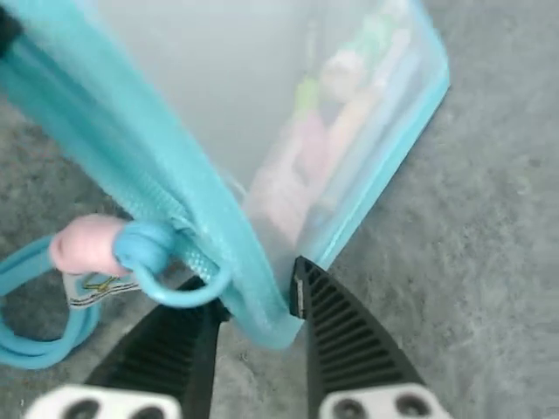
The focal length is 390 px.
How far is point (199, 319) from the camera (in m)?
0.101
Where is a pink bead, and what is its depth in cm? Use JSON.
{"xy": [80, 249], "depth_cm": 10.4}
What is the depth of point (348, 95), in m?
0.179
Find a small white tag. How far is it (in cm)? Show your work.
Position in the image: (86, 288)
Edges: (65, 291), (128, 291)
Span in pixels = 128 - 65 = 63 px
Physical span ≈ 2.6 cm
Depth = focal length * physical span / span in pixels = 390 * 2.6 / 63 = 16.1 cm
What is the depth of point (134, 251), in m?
0.091
